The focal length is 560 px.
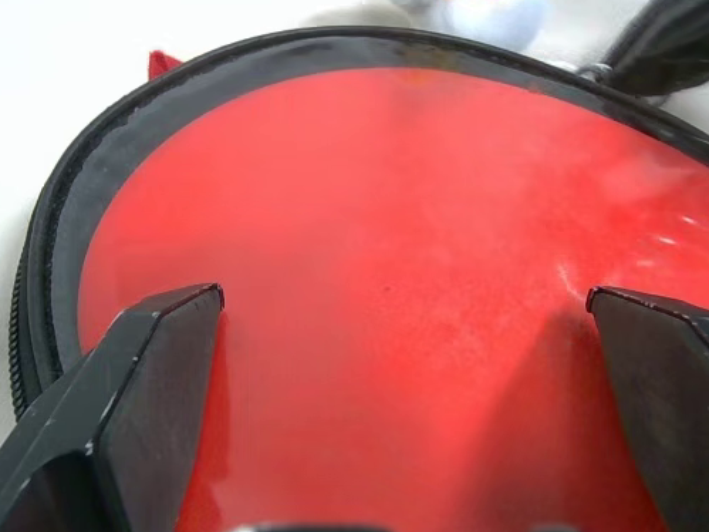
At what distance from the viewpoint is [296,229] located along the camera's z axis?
0.119m

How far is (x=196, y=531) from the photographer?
83mm

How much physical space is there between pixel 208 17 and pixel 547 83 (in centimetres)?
13.1

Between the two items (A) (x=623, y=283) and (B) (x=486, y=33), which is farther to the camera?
(B) (x=486, y=33)

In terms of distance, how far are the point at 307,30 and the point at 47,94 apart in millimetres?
84

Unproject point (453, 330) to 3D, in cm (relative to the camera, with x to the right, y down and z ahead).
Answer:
(2.0, 1.3, 11.1)

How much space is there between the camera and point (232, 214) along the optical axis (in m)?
0.119

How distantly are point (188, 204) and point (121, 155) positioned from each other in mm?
22

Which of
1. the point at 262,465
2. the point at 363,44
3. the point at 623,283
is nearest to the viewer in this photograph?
the point at 262,465

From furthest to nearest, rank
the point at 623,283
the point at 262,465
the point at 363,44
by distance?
the point at 363,44
the point at 623,283
the point at 262,465

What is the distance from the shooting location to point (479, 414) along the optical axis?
100mm

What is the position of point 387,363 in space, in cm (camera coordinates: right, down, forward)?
(0.6, 1.8, 10.5)

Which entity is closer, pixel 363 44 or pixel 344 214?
pixel 344 214

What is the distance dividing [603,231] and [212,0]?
0.579 feet

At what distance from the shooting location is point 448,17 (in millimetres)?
205

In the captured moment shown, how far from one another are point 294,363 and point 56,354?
0.128 feet

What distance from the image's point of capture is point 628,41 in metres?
0.178

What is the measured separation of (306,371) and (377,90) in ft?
0.287

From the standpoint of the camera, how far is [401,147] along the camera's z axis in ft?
0.461

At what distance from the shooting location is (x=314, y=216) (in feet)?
0.401

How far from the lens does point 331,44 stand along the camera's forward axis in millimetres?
162

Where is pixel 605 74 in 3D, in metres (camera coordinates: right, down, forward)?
(0.084, -0.064, 0.184)

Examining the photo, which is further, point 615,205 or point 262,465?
point 615,205
